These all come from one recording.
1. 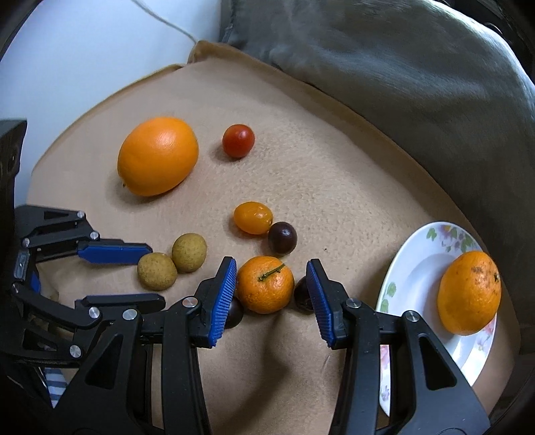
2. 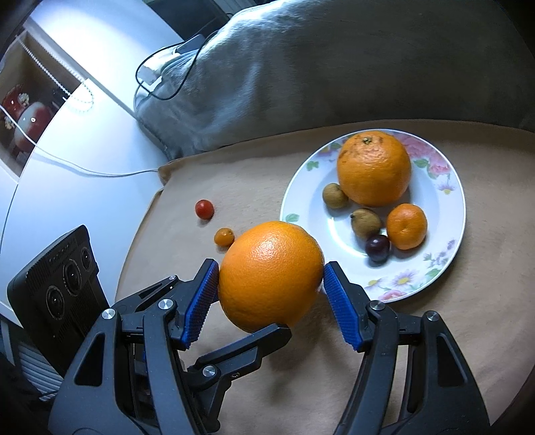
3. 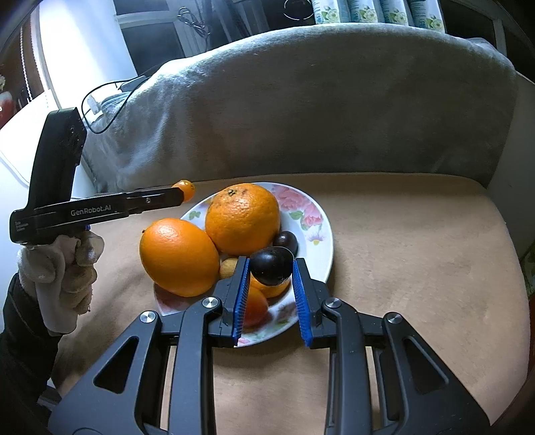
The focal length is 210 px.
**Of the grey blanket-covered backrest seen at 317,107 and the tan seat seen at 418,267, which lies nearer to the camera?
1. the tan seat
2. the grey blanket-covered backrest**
1. the tan seat

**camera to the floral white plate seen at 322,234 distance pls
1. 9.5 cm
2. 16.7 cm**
2. 16.7 cm

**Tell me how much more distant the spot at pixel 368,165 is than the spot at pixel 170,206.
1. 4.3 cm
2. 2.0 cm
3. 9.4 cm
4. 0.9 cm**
1. 4.3 cm

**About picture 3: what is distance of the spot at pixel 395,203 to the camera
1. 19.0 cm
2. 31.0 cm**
1. 19.0 cm

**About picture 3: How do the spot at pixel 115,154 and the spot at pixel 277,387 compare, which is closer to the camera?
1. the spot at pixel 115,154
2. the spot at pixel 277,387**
2. the spot at pixel 277,387

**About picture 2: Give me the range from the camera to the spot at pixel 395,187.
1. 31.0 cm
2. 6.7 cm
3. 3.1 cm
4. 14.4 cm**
4. 14.4 cm

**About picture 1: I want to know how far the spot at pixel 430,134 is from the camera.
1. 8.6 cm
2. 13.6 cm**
2. 13.6 cm

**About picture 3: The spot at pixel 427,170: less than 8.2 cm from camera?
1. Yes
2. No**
2. No

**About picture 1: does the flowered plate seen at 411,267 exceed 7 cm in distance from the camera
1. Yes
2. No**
1. Yes

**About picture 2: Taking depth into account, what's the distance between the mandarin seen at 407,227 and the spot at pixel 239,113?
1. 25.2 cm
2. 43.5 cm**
1. 25.2 cm

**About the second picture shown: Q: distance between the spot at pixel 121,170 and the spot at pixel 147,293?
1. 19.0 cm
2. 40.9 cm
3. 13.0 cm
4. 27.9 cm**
2. 40.9 cm

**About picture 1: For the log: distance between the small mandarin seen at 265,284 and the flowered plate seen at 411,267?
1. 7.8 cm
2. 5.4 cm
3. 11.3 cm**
3. 11.3 cm

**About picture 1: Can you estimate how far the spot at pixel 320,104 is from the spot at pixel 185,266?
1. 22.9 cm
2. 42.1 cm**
1. 22.9 cm

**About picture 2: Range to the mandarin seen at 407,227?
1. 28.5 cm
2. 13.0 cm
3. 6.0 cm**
2. 13.0 cm

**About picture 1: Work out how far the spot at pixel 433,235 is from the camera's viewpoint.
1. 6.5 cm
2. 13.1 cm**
2. 13.1 cm

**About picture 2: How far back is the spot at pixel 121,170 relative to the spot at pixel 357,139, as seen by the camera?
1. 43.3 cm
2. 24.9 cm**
2. 24.9 cm

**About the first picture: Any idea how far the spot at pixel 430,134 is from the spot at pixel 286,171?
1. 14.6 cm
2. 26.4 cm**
1. 14.6 cm

